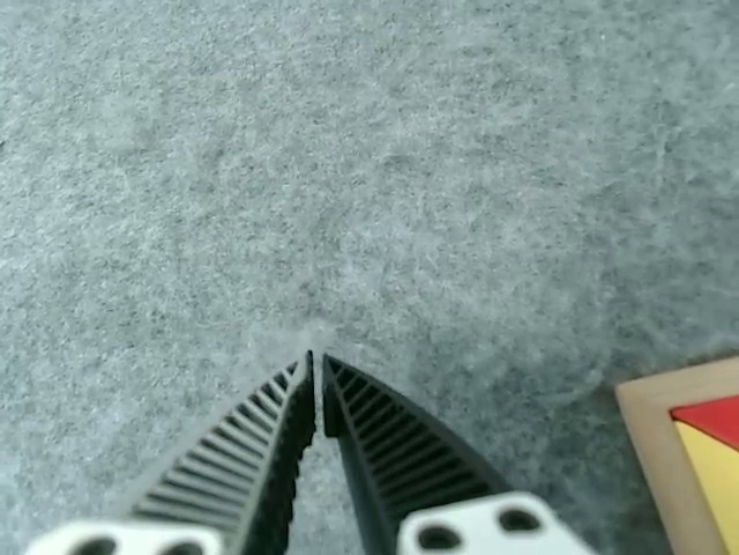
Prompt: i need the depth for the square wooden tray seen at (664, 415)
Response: 5.1 inches

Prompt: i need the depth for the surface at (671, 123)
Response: 6.4 inches

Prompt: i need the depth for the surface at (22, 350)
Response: 8.2 inches

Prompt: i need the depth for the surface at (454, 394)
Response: 6.0 inches

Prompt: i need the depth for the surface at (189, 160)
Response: 8.6 inches

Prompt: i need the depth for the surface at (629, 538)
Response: 5.1 inches

